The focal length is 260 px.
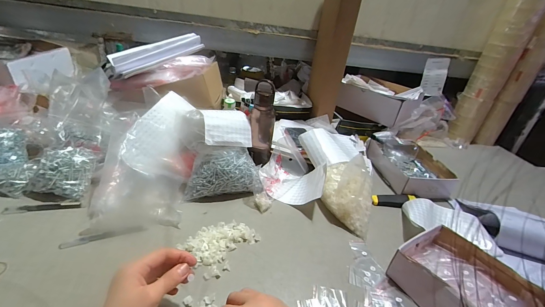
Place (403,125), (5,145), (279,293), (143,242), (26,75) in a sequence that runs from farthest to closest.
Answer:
(403,125), (26,75), (5,145), (143,242), (279,293)

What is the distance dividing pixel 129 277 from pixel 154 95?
548 mm

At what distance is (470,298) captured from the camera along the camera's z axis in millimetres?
404

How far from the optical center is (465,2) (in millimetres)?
901

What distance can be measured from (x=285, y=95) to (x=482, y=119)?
83.1 centimetres

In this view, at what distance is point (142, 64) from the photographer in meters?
0.722

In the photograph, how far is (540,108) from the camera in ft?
3.835

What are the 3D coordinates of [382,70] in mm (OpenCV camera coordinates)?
(445, -335, 1030)

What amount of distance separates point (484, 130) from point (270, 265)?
1.147m

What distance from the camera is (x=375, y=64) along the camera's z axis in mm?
1005

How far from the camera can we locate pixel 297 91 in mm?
1161

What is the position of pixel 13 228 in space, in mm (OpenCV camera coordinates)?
(-475, 138, 469)

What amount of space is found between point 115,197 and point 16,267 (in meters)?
0.177

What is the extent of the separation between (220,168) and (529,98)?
59.61 inches

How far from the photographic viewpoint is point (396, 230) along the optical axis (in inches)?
23.44

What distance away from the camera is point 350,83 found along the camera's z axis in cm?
93.8

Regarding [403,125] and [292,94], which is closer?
[403,125]

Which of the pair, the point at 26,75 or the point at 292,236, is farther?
the point at 26,75

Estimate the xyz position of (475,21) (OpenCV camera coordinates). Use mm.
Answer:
(744, -486, 938)

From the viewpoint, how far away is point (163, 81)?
74.0cm

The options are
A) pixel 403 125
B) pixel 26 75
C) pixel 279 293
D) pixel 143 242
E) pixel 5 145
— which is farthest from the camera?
pixel 403 125

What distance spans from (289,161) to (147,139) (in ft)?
1.202
